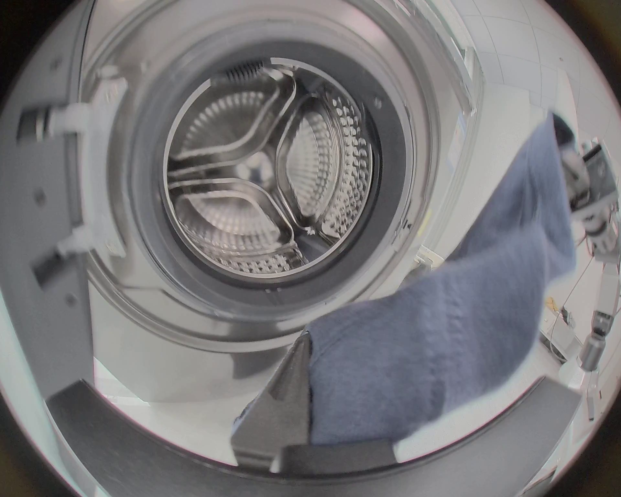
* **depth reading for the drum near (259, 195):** 403 mm
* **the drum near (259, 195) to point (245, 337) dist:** 324 mm
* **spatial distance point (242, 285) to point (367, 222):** 223 mm
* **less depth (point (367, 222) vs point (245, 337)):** point (245, 337)
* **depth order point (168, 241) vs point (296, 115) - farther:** point (296, 115)
